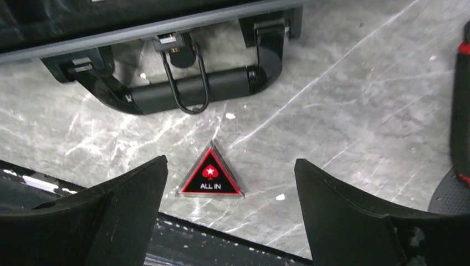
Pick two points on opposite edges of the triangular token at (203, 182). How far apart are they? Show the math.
True size ≈ 5.4 cm
Opposite edges: (183, 195), (228, 167)
Apparent size = √((228 - 183)² + (195 - 167)²) = 53 px
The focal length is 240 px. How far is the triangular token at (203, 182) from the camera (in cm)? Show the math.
Depth = focal length × true size / apparent size = 240 × 5.4 / 53 = 24.5 cm
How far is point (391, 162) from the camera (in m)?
0.239
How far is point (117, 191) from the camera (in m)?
0.091
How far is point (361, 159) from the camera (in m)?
0.236
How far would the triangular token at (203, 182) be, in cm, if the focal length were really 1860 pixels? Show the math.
Depth = focal length × true size / apparent size = 1860 × 5.4 / 53 = 189.5 cm
